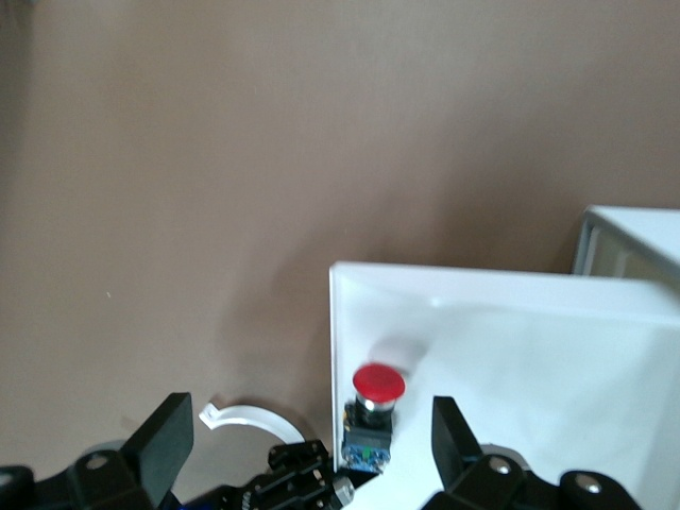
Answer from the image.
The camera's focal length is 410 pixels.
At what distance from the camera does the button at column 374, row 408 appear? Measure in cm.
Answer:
31.8 centimeters
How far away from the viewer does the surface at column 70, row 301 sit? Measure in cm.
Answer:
54.4 centimeters
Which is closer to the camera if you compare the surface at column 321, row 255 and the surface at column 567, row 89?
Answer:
the surface at column 567, row 89
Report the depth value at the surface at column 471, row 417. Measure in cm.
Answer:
32.0 centimeters
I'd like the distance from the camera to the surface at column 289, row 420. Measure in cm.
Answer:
54.9 centimeters
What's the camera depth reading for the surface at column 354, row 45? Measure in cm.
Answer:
37.3 centimeters
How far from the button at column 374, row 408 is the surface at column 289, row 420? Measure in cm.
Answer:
27.0 centimeters
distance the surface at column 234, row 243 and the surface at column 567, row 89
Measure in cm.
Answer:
36.4 centimeters
